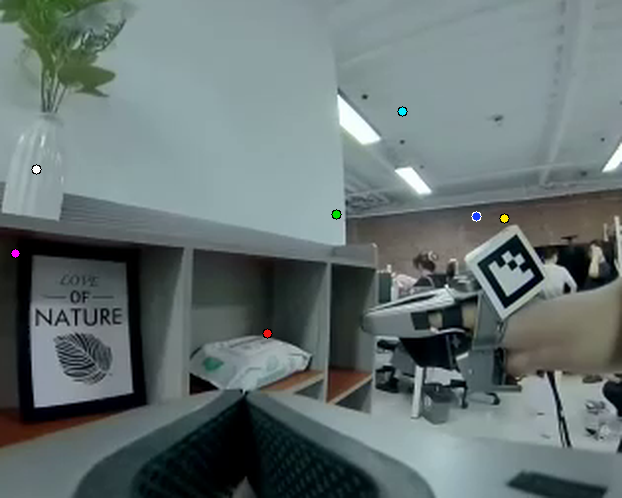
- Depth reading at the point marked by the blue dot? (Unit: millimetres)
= 5043
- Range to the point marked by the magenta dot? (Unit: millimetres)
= 237
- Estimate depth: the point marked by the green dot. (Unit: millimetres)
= 918
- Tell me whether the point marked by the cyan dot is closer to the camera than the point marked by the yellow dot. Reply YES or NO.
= YES
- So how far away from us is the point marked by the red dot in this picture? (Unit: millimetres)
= 611
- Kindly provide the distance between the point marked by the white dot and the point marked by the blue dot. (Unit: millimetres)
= 5790
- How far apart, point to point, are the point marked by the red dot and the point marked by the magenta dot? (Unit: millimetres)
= 480
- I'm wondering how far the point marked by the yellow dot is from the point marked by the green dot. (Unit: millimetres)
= 5131
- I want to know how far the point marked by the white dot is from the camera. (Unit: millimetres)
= 213
